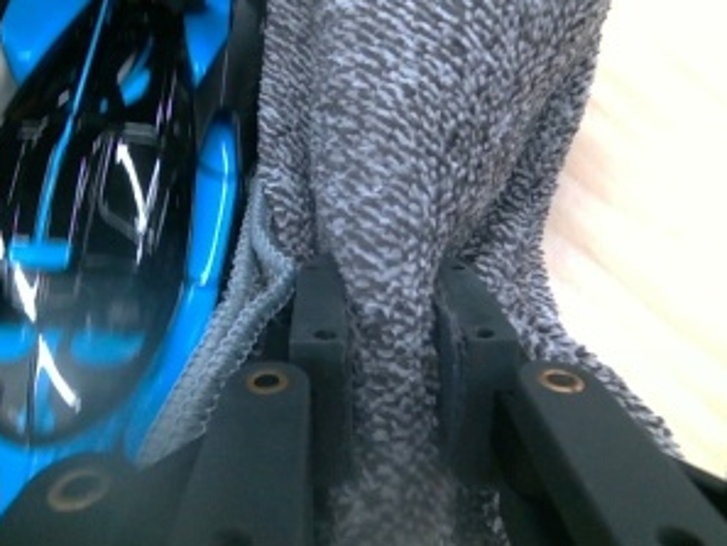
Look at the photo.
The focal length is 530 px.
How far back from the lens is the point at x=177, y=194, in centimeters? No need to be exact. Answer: About 11 cm from the camera.
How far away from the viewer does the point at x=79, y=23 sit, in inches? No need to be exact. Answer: Somewhere near 4 in.
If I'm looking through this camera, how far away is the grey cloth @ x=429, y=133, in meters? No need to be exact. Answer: Somewhere near 0.08 m.
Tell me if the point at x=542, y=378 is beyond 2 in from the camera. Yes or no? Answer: Yes
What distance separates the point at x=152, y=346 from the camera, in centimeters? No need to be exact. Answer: Maybe 10 cm.
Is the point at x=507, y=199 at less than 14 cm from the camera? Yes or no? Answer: Yes
